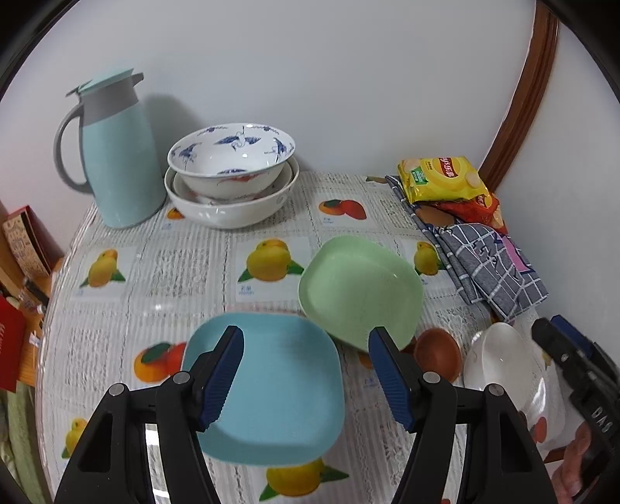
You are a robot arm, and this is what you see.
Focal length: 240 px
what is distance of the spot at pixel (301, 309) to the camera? 26.2 cm
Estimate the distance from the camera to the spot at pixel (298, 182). 41.6 cm
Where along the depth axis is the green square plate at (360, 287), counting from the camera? 29.6 cm
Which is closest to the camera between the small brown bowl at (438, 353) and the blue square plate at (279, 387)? the blue square plate
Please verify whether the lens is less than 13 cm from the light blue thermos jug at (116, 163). nope
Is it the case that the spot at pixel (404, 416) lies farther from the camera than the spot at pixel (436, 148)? nope
